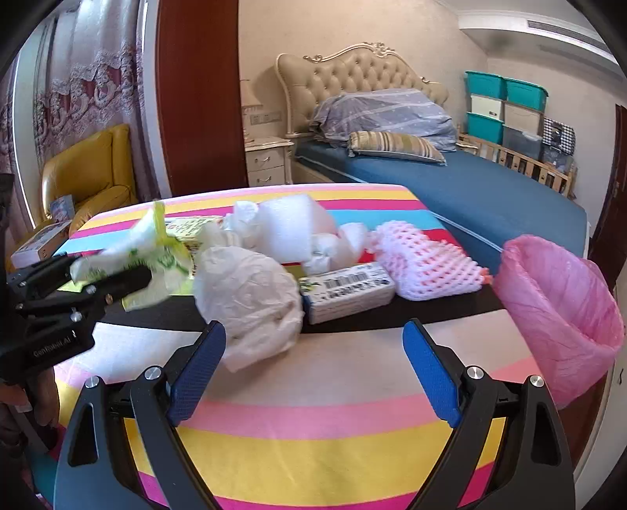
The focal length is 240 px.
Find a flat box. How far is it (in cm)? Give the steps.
Pixel: (349, 292)
Edge pixels: (343, 269), (354, 314)
Apparent span = sqrt((354 - 343)**2 + (314 - 269)**2) = 46 px
Actual span ~ 3.8 cm
Depth = focal length * actual span / apparent span = 240 * 3.8 / 46 = 19.8 cm
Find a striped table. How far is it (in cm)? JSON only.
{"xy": [314, 392], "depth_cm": 14.3}
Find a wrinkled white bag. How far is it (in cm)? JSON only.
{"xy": [251, 302], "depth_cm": 14.5}
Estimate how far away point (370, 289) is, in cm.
18.7
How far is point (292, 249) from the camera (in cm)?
20.7
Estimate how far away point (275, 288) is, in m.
0.151
